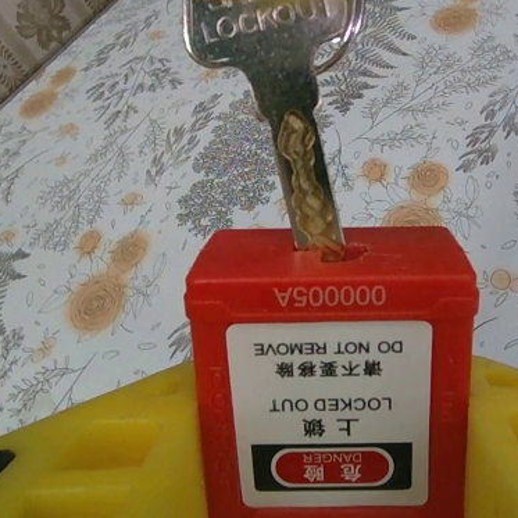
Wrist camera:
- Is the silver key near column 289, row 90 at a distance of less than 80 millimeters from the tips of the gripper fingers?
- yes
